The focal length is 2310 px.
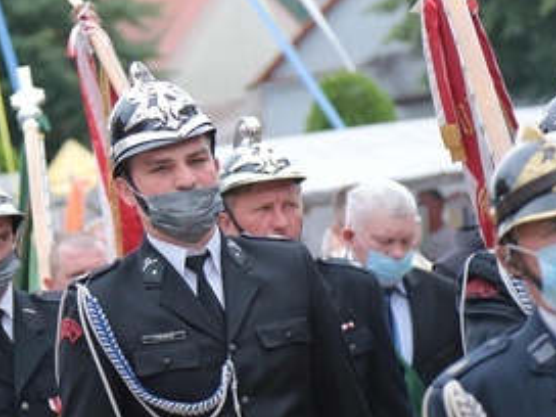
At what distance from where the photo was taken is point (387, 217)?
885cm

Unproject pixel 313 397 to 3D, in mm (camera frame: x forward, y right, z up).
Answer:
(6192, 96, -507)

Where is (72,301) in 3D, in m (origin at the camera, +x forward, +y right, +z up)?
(6.17, -0.55, -0.25)

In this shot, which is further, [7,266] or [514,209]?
[7,266]

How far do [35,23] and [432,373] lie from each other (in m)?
37.2

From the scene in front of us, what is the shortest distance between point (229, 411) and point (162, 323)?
0.29 metres

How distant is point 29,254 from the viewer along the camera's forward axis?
1074 cm

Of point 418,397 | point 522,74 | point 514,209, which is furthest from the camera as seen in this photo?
point 522,74

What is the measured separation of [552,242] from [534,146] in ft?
0.69

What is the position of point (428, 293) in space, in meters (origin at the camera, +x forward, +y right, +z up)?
(8.95, 0.58, -0.33)

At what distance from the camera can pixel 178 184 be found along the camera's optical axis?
6.09 meters

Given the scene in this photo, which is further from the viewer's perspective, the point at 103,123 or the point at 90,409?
the point at 103,123

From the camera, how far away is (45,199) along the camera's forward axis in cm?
944

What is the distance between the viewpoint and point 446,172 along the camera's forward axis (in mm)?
22886

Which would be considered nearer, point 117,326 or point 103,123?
point 117,326

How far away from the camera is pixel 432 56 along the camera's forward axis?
7.62 m

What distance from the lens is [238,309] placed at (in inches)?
239

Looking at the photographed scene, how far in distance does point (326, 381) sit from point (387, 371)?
928 mm

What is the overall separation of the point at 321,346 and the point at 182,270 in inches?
16.6

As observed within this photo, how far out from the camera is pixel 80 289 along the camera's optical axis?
615 centimetres

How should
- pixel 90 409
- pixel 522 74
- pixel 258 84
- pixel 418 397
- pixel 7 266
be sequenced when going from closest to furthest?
pixel 90 409 → pixel 7 266 → pixel 418 397 → pixel 522 74 → pixel 258 84

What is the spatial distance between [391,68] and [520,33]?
36.8 feet

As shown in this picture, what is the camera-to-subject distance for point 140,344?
19.7 ft
